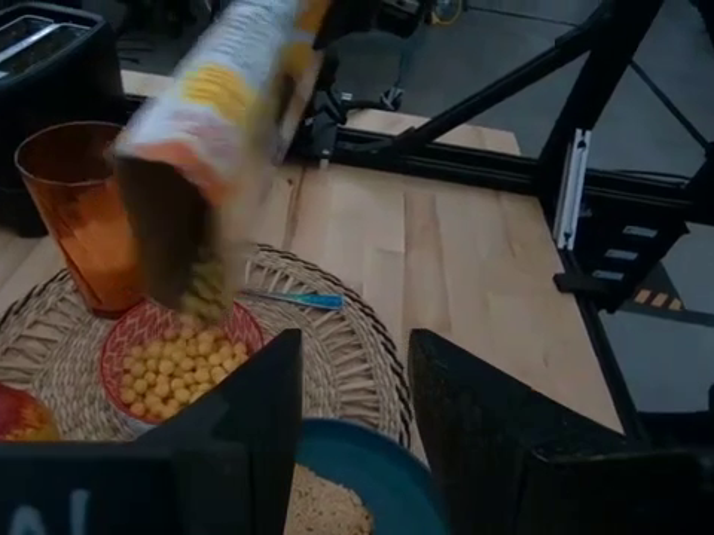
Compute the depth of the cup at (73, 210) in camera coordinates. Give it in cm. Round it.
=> 34 cm
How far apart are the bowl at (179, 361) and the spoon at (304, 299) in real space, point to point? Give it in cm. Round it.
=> 16 cm
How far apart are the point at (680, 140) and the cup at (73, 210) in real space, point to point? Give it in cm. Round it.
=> 358 cm
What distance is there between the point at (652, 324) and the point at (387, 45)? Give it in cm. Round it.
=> 248 cm
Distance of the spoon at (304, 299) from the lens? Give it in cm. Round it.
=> 49 cm
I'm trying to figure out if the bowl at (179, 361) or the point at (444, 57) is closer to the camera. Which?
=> The bowl at (179, 361)
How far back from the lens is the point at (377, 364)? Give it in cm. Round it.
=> 44 cm
